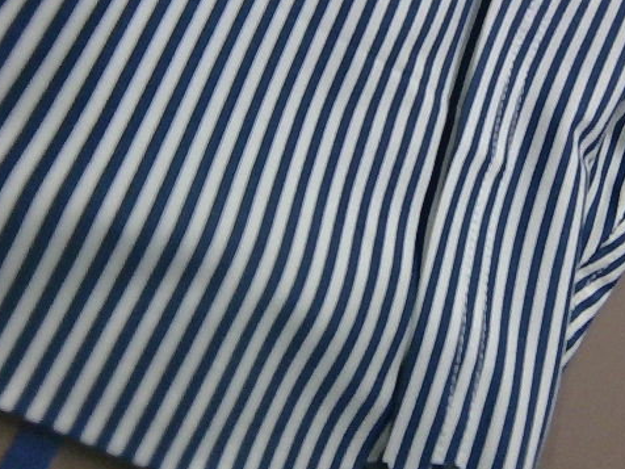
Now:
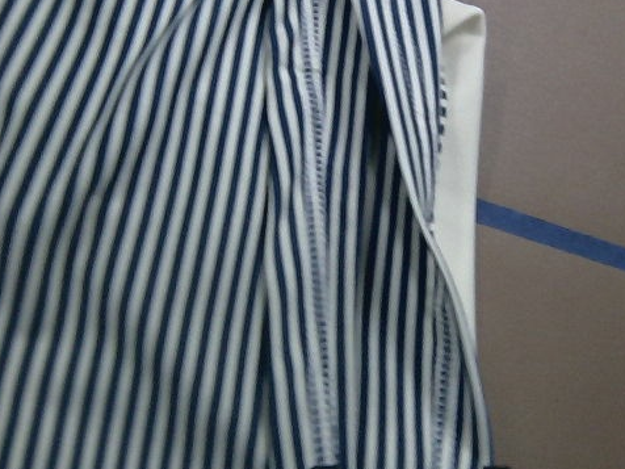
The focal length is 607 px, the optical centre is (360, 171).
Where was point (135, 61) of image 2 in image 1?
out of view
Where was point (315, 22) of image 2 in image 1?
out of view
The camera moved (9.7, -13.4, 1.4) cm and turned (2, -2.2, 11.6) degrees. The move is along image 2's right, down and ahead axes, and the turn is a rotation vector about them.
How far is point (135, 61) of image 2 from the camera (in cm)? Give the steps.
Same point in image 1: out of view, so can't triangulate
Depth by eye: about 18.8 cm
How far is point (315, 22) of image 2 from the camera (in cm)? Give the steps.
Same point in image 1: out of view, so can't triangulate
Depth by eye: about 20.1 cm
